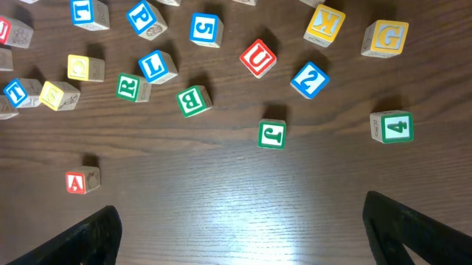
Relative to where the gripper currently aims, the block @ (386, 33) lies 15 cm to the right and 6 cm up.
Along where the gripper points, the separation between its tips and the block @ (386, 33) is 18 cm.
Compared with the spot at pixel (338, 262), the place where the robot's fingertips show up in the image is higher.
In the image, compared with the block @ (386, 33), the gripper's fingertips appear lower.
